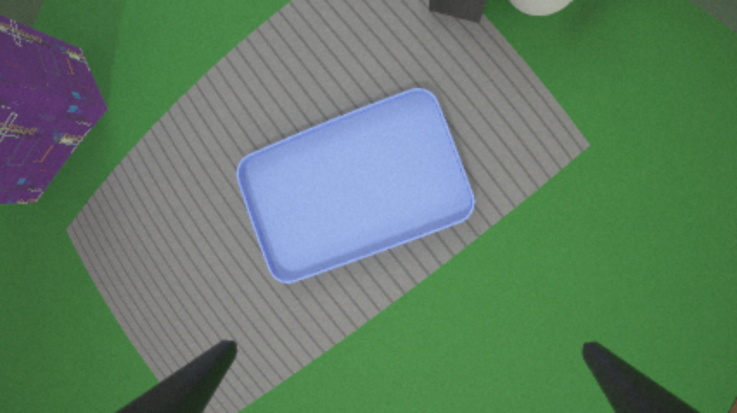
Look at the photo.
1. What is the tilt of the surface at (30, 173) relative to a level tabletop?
90°.
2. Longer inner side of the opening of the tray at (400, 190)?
6.2 inches.
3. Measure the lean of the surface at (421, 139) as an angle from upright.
90°.
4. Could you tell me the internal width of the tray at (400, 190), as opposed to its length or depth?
3.9 inches.
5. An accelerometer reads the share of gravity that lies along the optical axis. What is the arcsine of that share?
82°.
